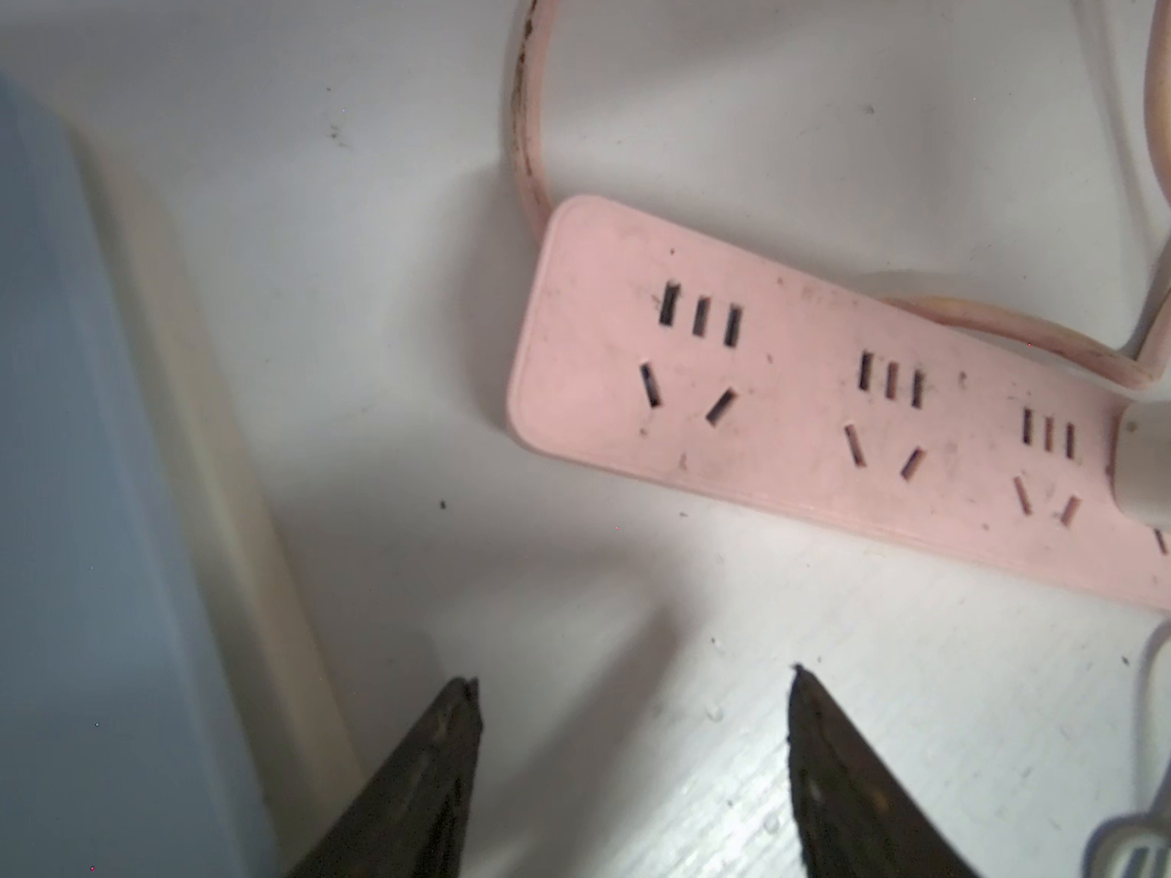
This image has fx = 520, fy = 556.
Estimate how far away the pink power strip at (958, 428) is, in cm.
10.4
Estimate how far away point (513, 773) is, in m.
0.103
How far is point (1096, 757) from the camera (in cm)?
13.9
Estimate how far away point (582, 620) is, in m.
0.111
